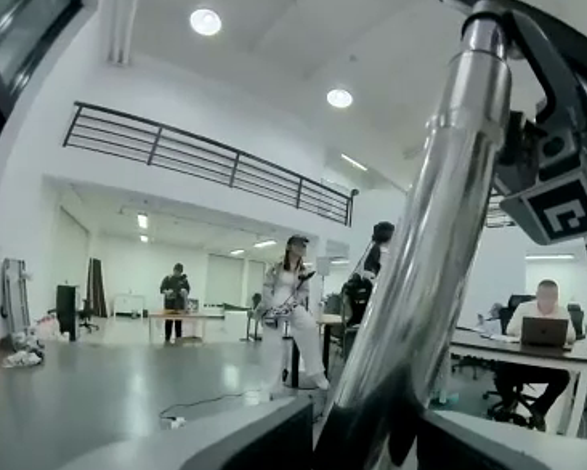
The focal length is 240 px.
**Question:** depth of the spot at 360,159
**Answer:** 708 cm.

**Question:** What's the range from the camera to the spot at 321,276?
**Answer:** 505 cm.

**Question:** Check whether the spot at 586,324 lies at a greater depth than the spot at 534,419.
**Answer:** Yes.

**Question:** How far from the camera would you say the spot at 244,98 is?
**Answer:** 533 cm.

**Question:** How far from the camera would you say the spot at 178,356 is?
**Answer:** 322 cm.

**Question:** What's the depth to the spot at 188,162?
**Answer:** 444 cm.

